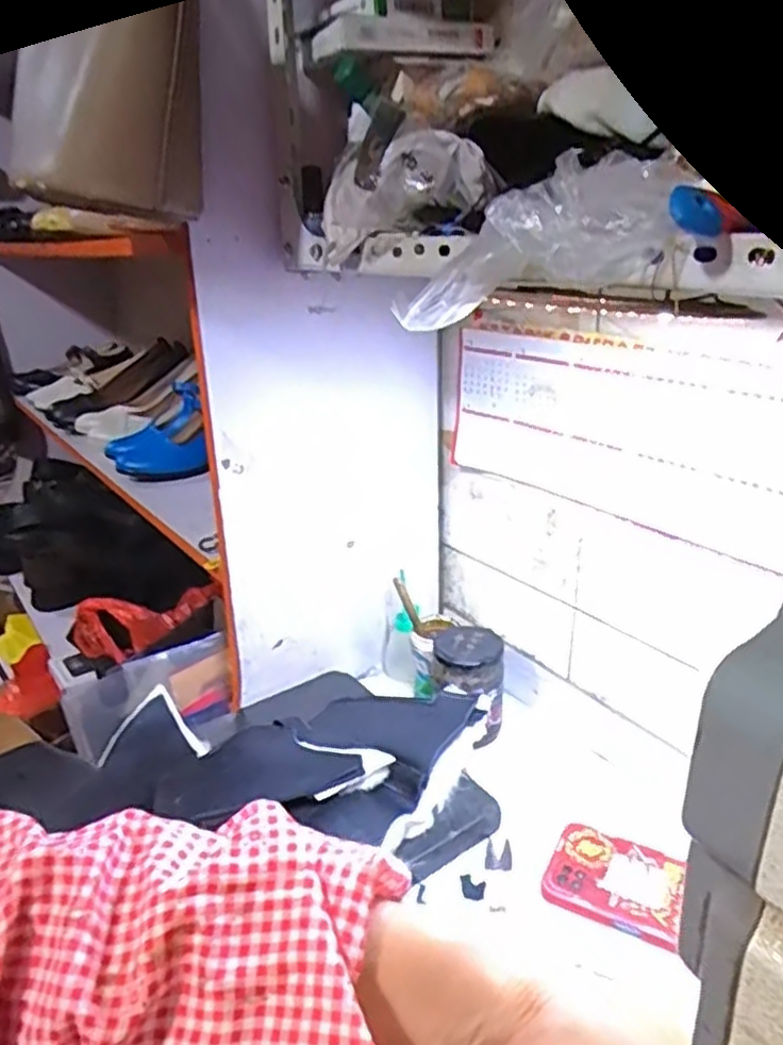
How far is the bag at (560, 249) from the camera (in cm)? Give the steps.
Endpoints: (393, 303), (677, 231)
Real size ≈ 13.3 cm
Size in the image = √((677 − 393)² + (303 − 231)²) = 293 px
Focal length ≈ 740 px
Depth = focal length × real size / size in the image = 740 × 13.3 / 293 = 33.6 cm
